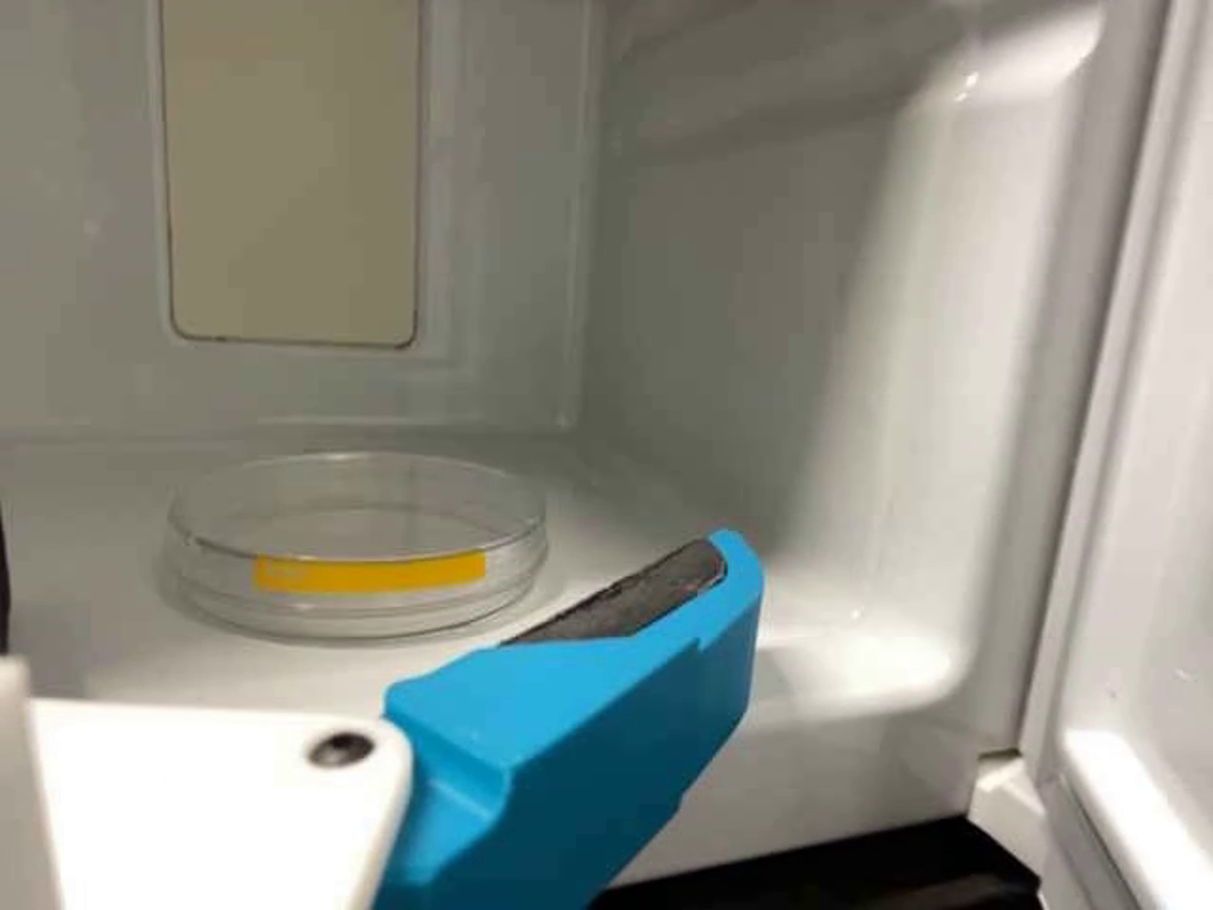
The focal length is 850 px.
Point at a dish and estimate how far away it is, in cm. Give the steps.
Pixel: (362, 603)
Endpoints: (163, 546), (546, 546)
Span in pixels = 546 - 163 = 383 px
Physical span ≈ 8.5 cm
Distance = focal length · physical span / span in pixels = 850 · 8.5 / 383 = 18.9 cm
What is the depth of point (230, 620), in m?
0.180
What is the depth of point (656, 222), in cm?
31.5
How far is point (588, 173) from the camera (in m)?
0.367
